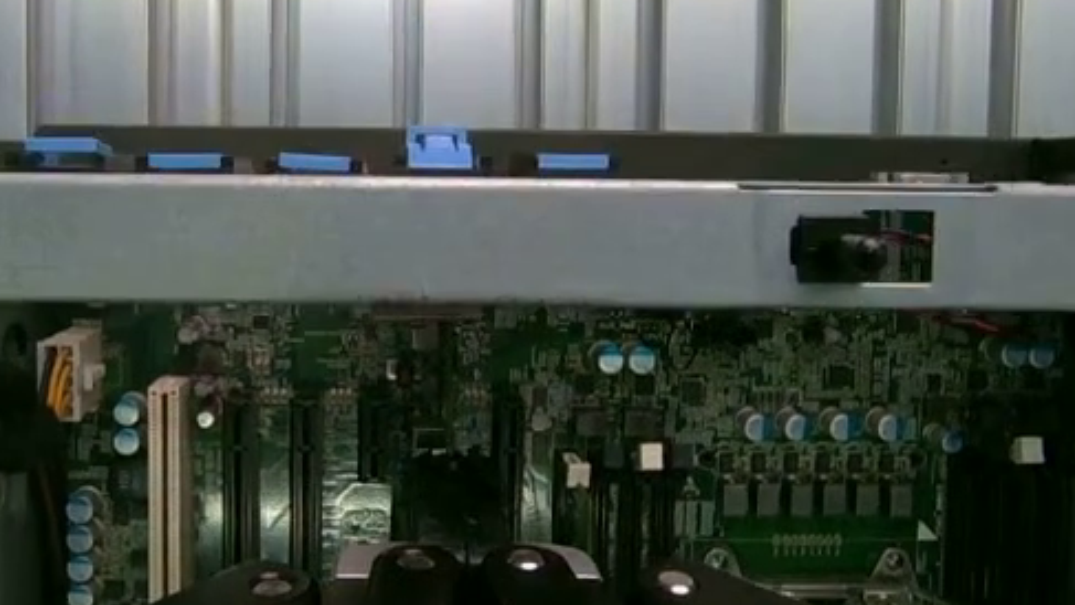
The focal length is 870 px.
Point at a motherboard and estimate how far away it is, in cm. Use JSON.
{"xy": [767, 447], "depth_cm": 26.8}
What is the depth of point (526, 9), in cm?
28.4
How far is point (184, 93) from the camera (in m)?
0.282
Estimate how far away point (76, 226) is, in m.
0.114
